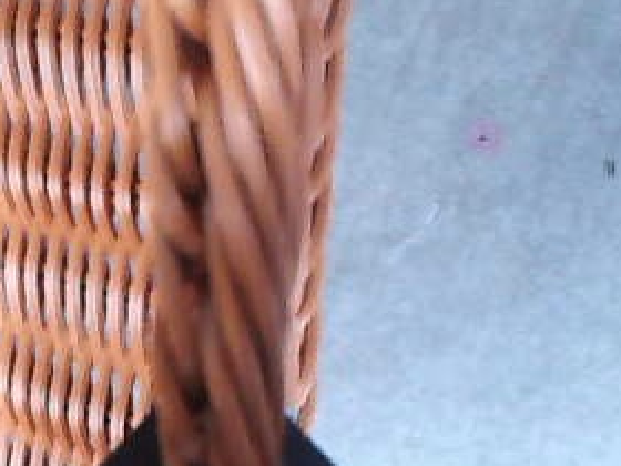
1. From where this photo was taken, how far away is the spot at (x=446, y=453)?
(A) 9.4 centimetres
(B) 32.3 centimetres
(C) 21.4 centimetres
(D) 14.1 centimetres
(B)
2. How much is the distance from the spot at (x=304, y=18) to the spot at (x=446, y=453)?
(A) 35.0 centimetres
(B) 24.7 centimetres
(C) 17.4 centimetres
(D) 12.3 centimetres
(B)
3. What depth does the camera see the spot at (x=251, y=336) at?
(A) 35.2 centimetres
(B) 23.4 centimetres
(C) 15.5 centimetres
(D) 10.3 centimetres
(D)
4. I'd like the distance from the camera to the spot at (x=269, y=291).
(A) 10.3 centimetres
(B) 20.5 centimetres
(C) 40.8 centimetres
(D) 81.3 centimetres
(A)
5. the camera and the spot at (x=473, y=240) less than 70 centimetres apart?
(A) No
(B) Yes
(B)
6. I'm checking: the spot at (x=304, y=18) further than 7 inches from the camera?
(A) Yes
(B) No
(B)
